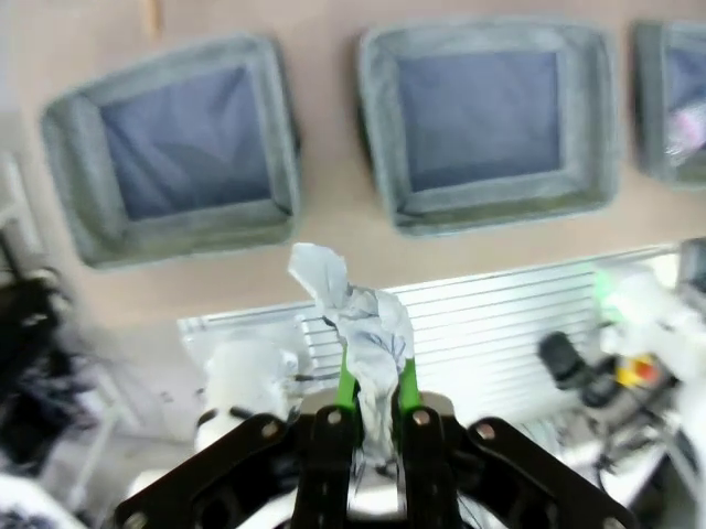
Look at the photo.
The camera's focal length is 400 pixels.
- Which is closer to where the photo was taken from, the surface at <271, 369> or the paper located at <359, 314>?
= paper located at <359, 314>
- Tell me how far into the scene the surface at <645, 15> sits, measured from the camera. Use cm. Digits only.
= 36.2
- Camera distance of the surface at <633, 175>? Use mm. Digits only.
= 472
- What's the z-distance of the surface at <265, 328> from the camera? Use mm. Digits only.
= 722
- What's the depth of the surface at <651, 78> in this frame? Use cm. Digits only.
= 36.8
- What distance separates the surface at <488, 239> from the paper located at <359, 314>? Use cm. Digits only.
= 41.6
